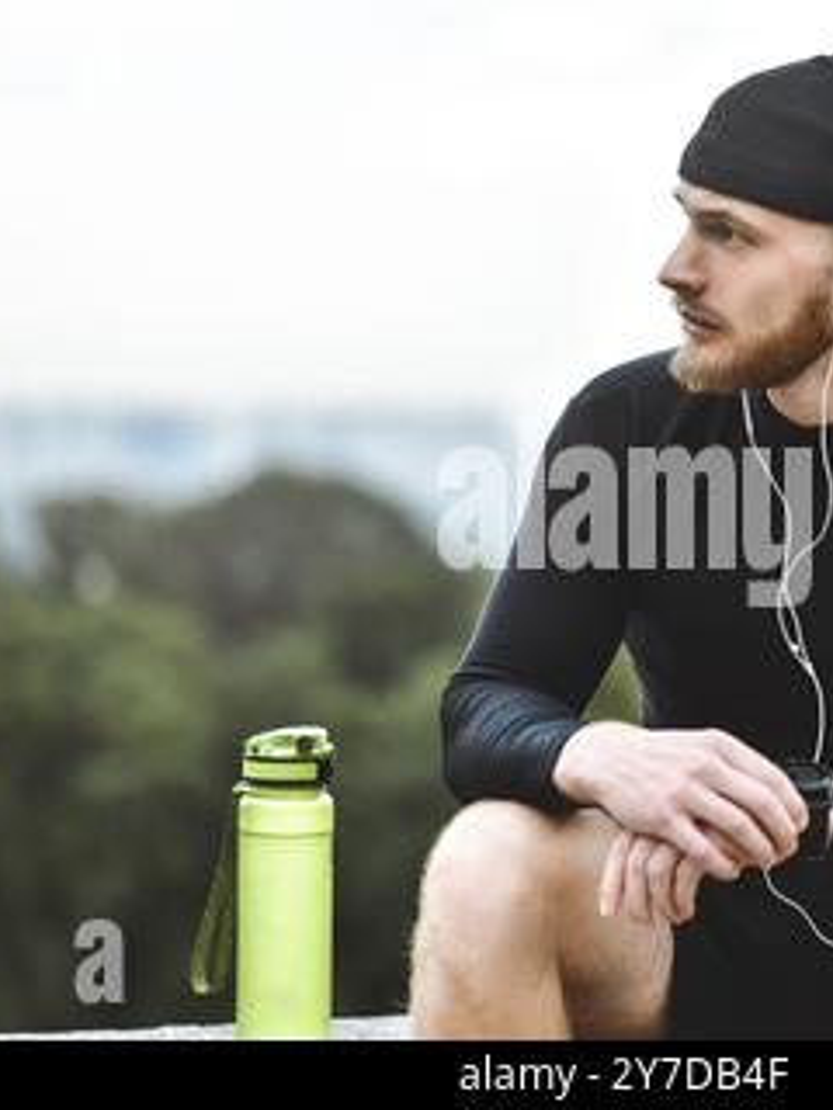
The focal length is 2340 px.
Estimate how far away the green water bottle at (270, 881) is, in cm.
281.2
